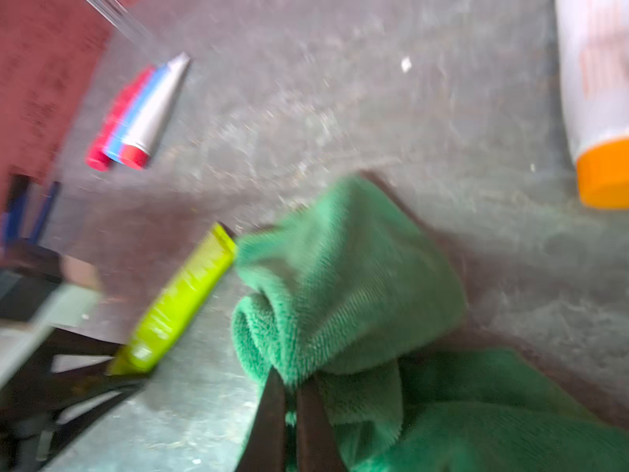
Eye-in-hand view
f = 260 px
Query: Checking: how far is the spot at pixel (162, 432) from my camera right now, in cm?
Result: 21.2
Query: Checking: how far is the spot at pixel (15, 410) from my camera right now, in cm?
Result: 14.4
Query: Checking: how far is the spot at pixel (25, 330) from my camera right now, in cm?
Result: 13.4
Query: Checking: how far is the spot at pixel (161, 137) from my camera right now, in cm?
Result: 33.6
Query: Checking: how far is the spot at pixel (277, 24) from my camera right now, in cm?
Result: 29.1
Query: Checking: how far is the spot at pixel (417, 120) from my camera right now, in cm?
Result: 19.2
